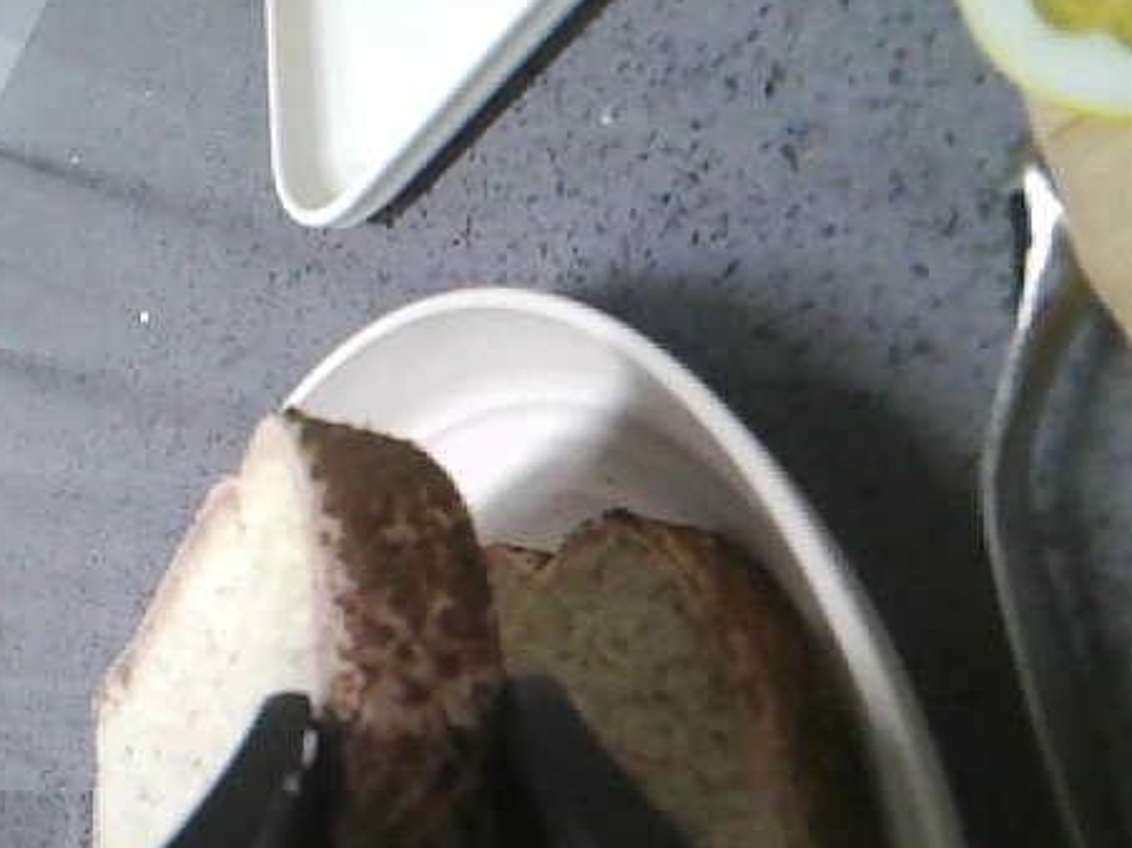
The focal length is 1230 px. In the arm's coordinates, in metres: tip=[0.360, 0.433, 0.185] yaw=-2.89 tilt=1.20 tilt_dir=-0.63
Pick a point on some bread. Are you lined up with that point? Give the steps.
Bread: at (676, 646)
Going straight down, the gripper lands at: (760, 811)
Offset right in the picture: about -0.007 m
Offset up in the picture: about 0.019 m
Picture right, in the arm's axes = (cos(yaw), sin(yaw)) = (cos(-2.89), sin(-2.89)) = (-0.969, -0.249)
Picture up, in the arm's axes = (-sin(yaw), cos(yaw)) = (0.249, -0.969)
Move = offset right * picture right + offset up * picture up = -0.007 * (-0.969, -0.249) + 0.019 * (0.249, -0.969) = (0.012, -0.017) m
New position = tip + move = (0.360, 0.433) + (0.012, -0.017) = (0.372, 0.416) m
Distance to move = sqrt(0.012^2 + (-0.017)^2) = 0.021 m
Lined up (within 0.02 m)? 0.021 >= 0.02, so no
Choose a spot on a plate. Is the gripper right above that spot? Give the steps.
Plate: at (560, 417)
Going straight down, the gripper lands at: (760, 811)
Offset right in the picture: about -0.034 m
Offset up in the picture: about 0.064 m
Picture right, in the arm's axes = (cos(yaw), sin(yaw)) = (cos(-2.89), sin(-2.89)) = (-0.969, -0.249)
Picture up, in the arm's axes = (-sin(yaw), cos(yaw)) = (0.249, -0.969)
Move = offset right * picture right + offset up * picture up = -0.034 * (-0.969, -0.249) + 0.064 * (0.249, -0.969) = (0.049, -0.054) m
New position = tip + move = (0.360, 0.433) + (0.049, -0.054) = (0.409, 0.379) m
Distance to move = sqrt(0.049^2 + (-0.054)^2) = 0.073 m
Lined up (within 0.02 m)? 0.073 >= 0.02, so no
